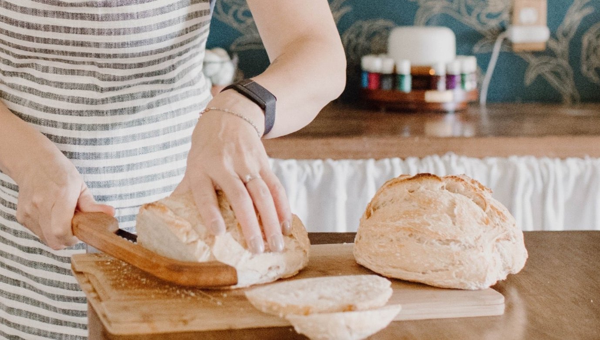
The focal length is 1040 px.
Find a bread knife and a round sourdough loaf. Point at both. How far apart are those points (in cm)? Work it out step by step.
Bread knife: at (146, 258), depth ≈ 119.3 cm
Round sourdough loaf: at (439, 233), depth ≈ 122.7 cm
Gap across the image ≈ 34.1 cm
Depth gap = 122.7 − 119.3 = 3.4 cm
Distance = √(gap across the image² + depth gap²) = √(34.1² + 3.4²) = 34.3 cm
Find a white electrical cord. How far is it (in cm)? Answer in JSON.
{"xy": [491, 67], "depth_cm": 249.0}
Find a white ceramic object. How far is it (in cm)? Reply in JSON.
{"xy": [422, 44], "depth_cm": 228.1}
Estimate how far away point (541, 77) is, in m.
2.50
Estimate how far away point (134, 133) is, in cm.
148.0
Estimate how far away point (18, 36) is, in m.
1.45
